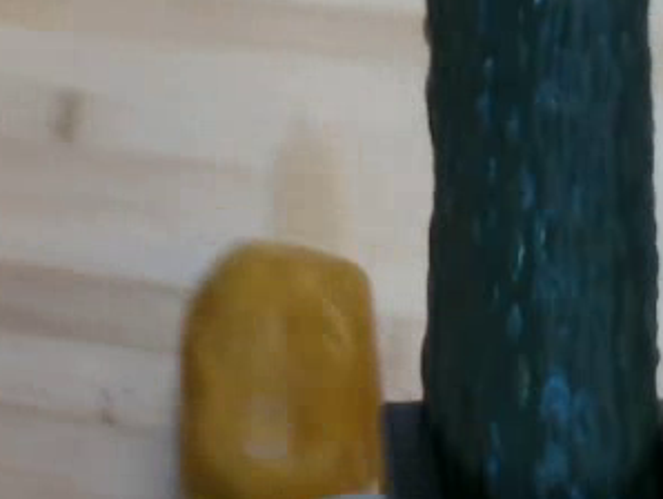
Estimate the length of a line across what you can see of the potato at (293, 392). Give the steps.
Physical size ≈ 5.6 cm
Endpoints: (181, 392), (381, 392)
Apparent size = 381 - 181 = 200 px
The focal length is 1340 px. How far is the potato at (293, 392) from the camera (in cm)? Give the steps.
Depth = focal length × physical size / apparent size = 1340 × 5.6 / 200 = 37.5 cm
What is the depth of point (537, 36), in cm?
15.6
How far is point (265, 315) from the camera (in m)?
0.371
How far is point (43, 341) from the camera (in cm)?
42.9
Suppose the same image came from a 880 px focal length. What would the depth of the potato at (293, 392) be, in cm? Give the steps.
Depth = focal length × physical size / apparent size = 880 × 5.6 / 200 = 24.6 cm
